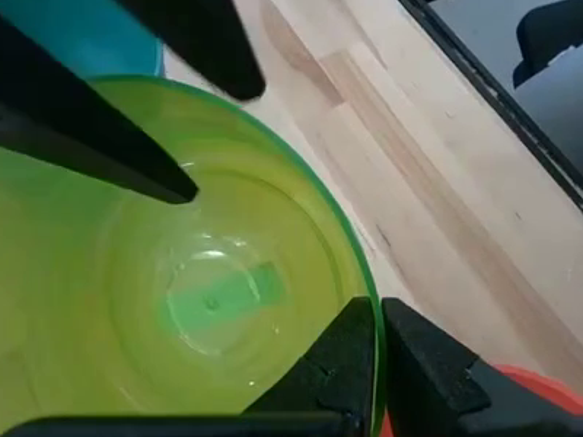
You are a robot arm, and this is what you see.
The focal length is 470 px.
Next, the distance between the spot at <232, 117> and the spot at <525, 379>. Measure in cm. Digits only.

17.7

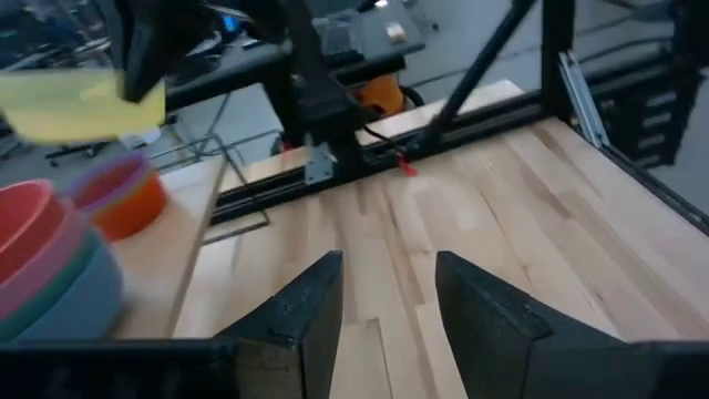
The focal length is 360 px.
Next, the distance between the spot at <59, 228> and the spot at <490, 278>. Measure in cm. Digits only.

30.8

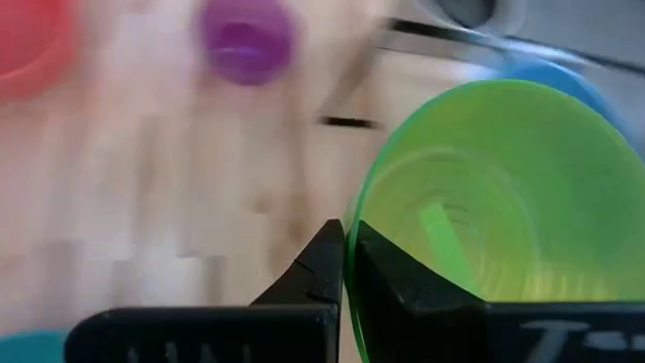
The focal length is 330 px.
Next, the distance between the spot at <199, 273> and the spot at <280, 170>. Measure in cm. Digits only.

14.0

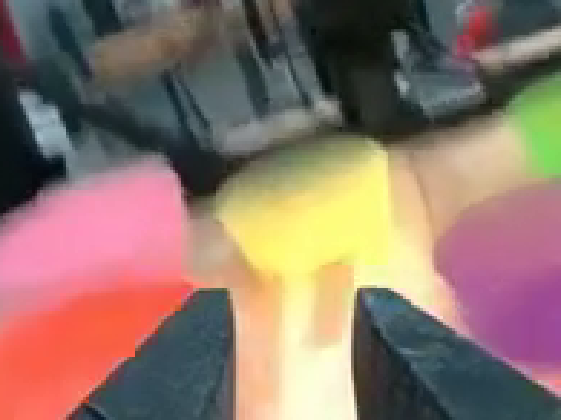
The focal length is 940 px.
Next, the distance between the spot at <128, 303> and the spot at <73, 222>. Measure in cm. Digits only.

19.9

